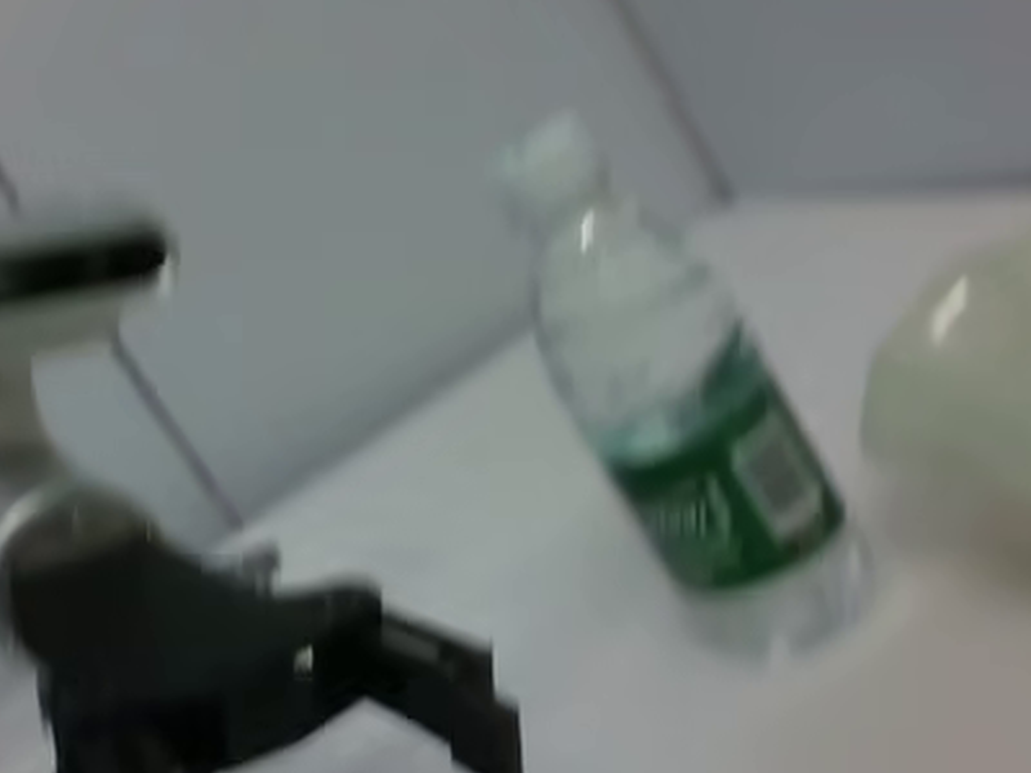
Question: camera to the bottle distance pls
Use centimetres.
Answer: ~45.1 cm

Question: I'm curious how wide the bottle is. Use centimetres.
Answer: ~5.7 cm

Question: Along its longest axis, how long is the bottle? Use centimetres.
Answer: ~17.7 cm

